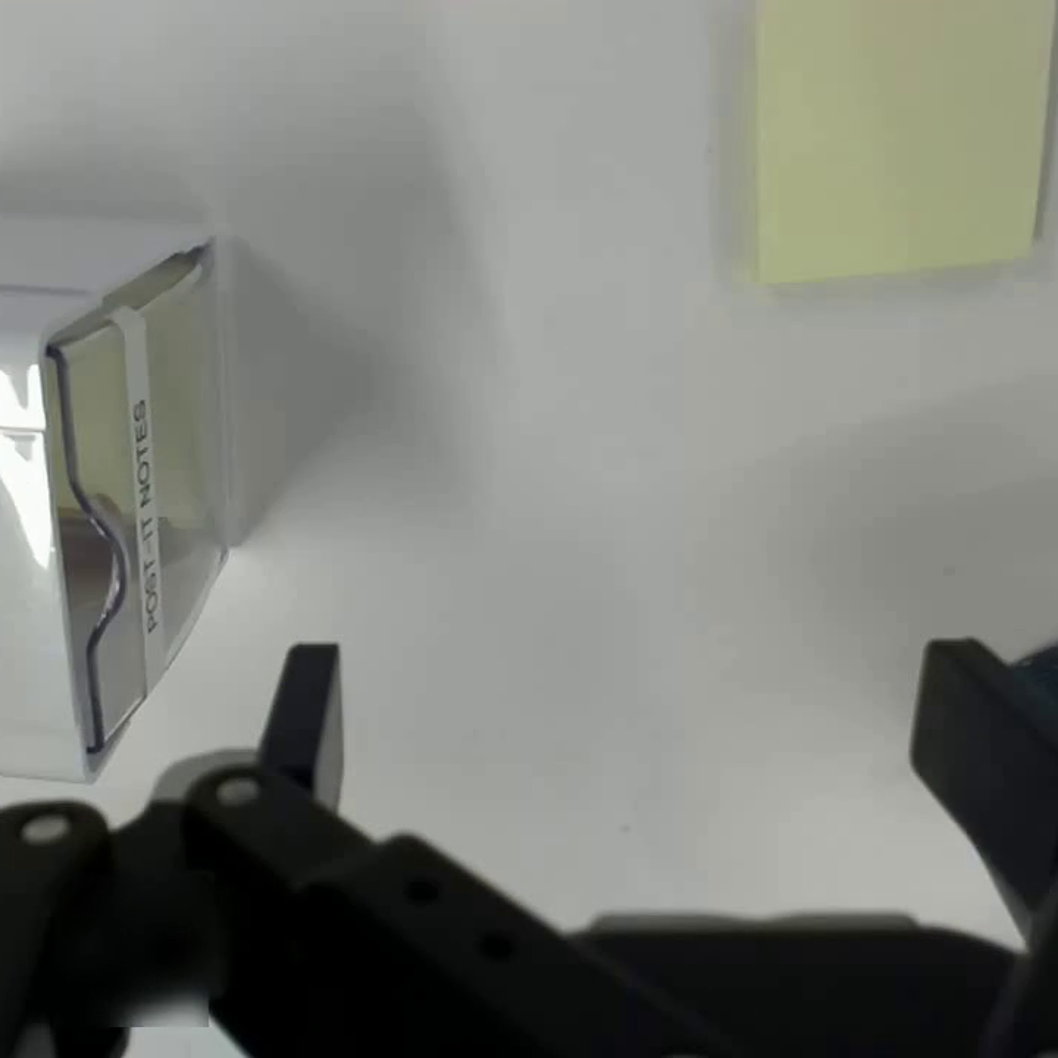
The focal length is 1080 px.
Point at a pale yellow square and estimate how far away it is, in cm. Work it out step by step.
Location: (900, 83)
Opposite edges: (756, 141), (1044, 141)
Apparent span = 1044 − 756 = 288 px
Real span ≈ 7.6 cm
Depth = focal length × real span ÷ apparent span = 1080 × 7.6 ÷ 288 = 28.5 cm
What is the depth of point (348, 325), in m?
0.341
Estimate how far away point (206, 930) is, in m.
0.115
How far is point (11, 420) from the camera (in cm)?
21.5
